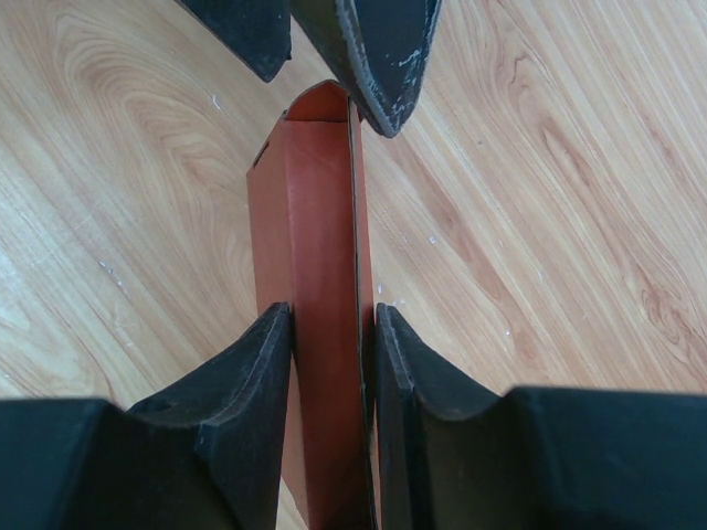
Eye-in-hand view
- Between the spot at (x=413, y=363) and the spot at (x=619, y=151), how much farther out is the latter in centimetres?
- 21.6cm
- The spot at (x=263, y=101) is how far from the camera in centimetres?
- 21.8cm
- Does the spot at (x=398, y=345) fall at a range of less than 5cm from the camera?
- No
- Okay, the spot at (x=496, y=70) versus the spot at (x=283, y=203): which one's closer to the camera?
- The spot at (x=283, y=203)
- what is distance between the spot at (x=619, y=151) and the spot at (x=398, y=345)
I need it in centimetres.
- 27.6cm
- Is the spot at (x=181, y=33) at less than 10cm from the camera?
- No
- I'm wondering how far the spot at (x=283, y=203) is from the spot at (x=496, y=70). I need it in centimetres.
- 19.3cm
